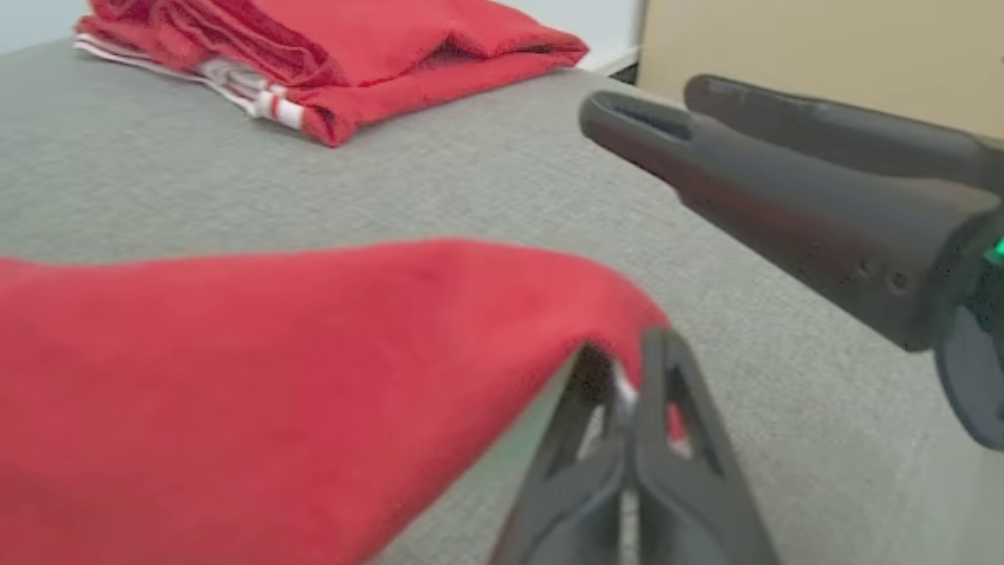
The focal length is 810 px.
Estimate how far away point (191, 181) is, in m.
0.300
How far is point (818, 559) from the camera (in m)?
0.228
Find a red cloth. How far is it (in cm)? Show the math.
Location: (382, 44)
Opposite edges: (91, 9), (499, 86)
Apparent size = sqrt((499 - 91)**2 + (86 - 9)**2) = 415 px
True size ~ 20.3 cm
Depth = focal length * true size / apparent size = 810 * 20.3 / 415 = 39.6 cm
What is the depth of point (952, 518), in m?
0.254
